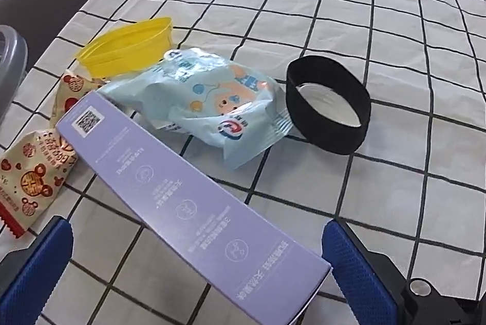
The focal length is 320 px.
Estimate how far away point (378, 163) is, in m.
0.153
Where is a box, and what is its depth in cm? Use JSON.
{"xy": [267, 273], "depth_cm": 9.6}
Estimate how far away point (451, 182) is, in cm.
13.3
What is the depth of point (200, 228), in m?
0.110
